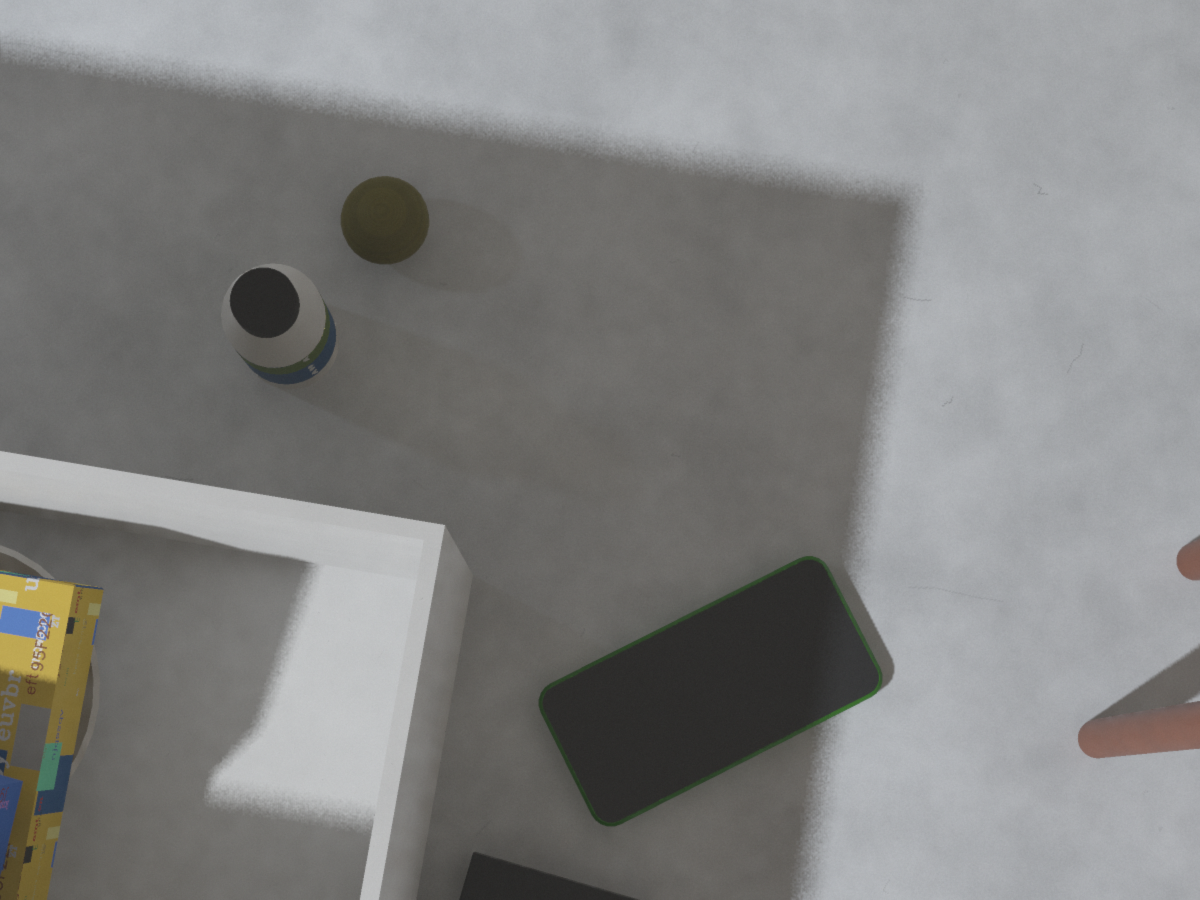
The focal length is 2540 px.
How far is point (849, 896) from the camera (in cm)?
120.2
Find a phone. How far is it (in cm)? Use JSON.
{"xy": [710, 691], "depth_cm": 120.8}
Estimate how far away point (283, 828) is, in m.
1.204
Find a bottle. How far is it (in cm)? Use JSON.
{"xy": [280, 326], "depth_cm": 113.6}
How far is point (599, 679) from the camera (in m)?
1.208
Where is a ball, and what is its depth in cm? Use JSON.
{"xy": [384, 220], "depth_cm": 120.5}
